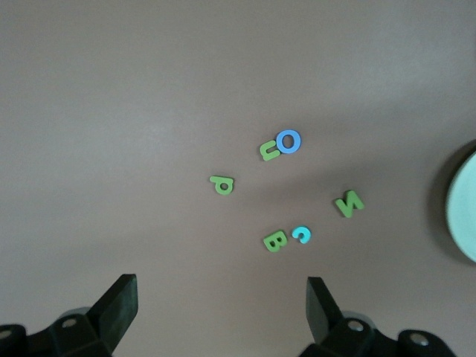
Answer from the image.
| the small green letter at pixel [275, 241] lateral position vs fingertips | right 6.1 cm |
| gripper advance to level with the small green letter at pixel [275, 241] | 25.1 cm |
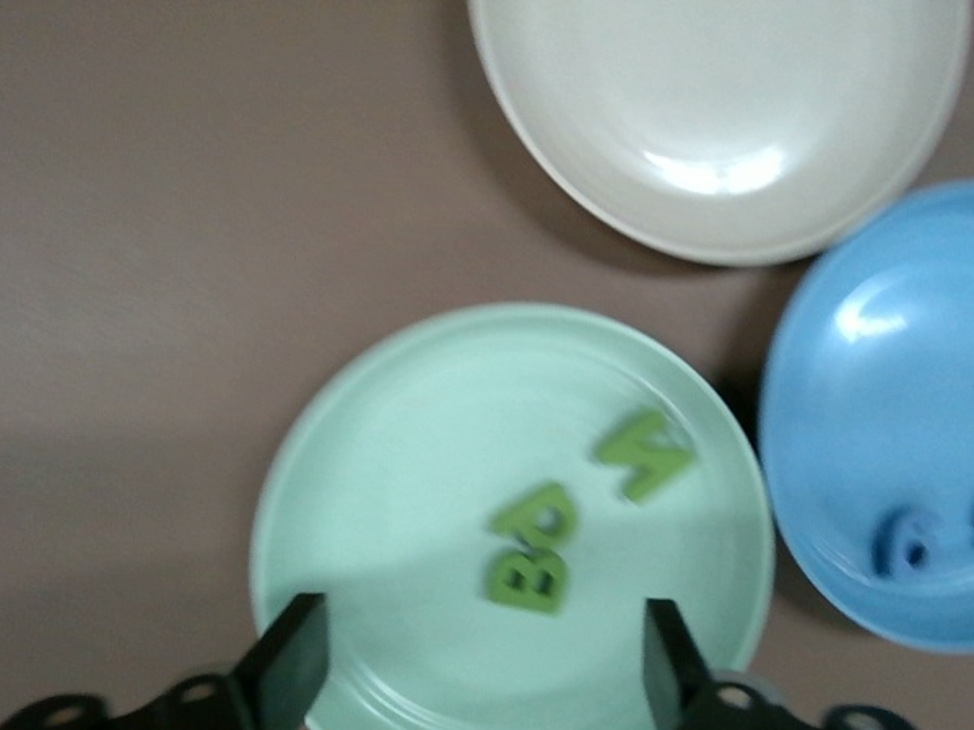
| the small green letter at pixel [656, 462] lateral position vs fingertips | right 6.3 cm |
| gripper advance to level with the blue plate at pixel [901, 418] | 12.4 cm |
